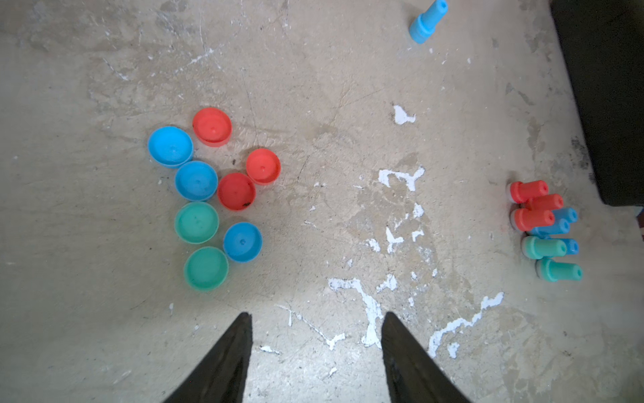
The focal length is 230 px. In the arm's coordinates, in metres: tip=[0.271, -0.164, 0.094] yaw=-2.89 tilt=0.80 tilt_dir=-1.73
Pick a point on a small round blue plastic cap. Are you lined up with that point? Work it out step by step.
Small round blue plastic cap: at (242, 238)
Going straight down, the gripper lands at: (278, 297)
Offset right in the image ≈ -0.028 m
Offset up in the image ≈ 0.039 m
Image right, in the arm's axes = (cos(yaw), sin(yaw)) = (cos(-2.89), sin(-2.89)) = (-0.969, -0.249)
Image up, in the arm's axes = (-sin(yaw), cos(yaw)) = (0.249, -0.969)
Move = offset right × image right + offset up × image up = -0.028 × (-0.969, -0.249) + 0.039 × (0.249, -0.969) = (0.037, -0.031) m
Target = tip + move = (0.271, -0.164) + (0.037, -0.031) = (0.308, -0.195) m
Length of the move = √(0.037² + (-0.031)²) = 0.048 m
Lined up (within 0.02 m)? 0.048 ≥ 0.02, so no
